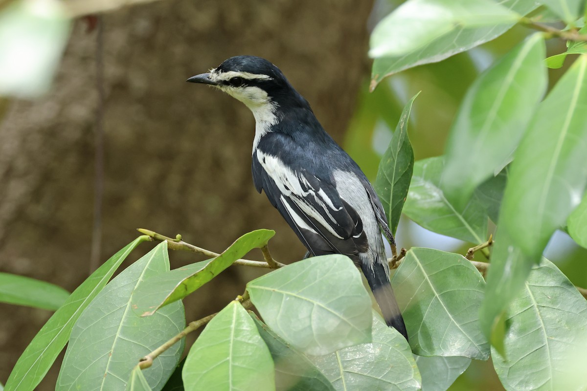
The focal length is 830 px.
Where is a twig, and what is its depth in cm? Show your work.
Pixel: (207, 252)
Endpoints: (138, 230), (282, 267)
Size in the image = sqrt((282 - 138)**2 + (267 - 230)**2) = 149 px
Physical size ~ 6.4 cm
Distance = focal length * physical size / size in the image = 830 * 6.4 / 149 = 35.7 cm
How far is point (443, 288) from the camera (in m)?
0.35
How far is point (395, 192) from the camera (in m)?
0.39
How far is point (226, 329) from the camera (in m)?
0.31
